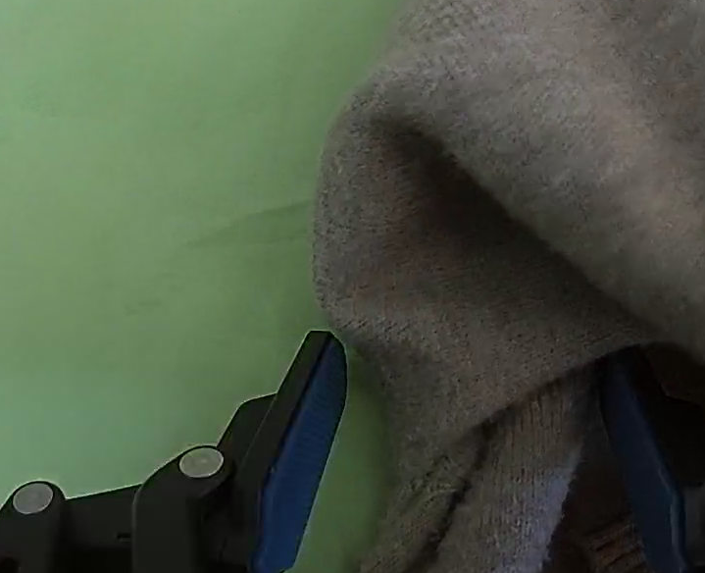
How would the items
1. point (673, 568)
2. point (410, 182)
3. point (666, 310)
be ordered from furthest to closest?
point (410, 182) → point (666, 310) → point (673, 568)

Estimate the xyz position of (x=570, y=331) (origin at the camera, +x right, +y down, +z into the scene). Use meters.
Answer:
(0.038, 0.009, 0.103)

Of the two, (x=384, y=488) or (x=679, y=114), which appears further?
(x=384, y=488)

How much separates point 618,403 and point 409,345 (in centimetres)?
3.9

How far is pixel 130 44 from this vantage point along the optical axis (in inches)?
6.21

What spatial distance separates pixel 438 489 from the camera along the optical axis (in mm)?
109

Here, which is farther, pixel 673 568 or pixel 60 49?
pixel 60 49

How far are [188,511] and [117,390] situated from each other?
0.055 metres

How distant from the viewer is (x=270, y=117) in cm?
14.7

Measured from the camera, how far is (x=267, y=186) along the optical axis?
14.0 centimetres

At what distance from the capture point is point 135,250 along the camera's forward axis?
0.134 meters

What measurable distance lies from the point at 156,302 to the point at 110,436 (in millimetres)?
31

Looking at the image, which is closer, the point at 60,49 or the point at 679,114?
the point at 679,114

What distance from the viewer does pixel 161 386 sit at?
122mm

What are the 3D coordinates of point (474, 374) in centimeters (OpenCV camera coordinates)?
(2.1, 1.6, 10.6)

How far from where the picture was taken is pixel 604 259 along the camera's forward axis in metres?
0.092

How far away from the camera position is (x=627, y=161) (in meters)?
0.091

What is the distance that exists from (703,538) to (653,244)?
0.047 metres

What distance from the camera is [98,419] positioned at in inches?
4.67

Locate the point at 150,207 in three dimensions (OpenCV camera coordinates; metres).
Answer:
(-0.048, -0.017, 0.138)

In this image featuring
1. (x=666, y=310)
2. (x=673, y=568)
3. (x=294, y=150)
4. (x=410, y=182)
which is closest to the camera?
(x=673, y=568)

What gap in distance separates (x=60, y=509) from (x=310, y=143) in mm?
101

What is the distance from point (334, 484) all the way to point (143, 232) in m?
0.070
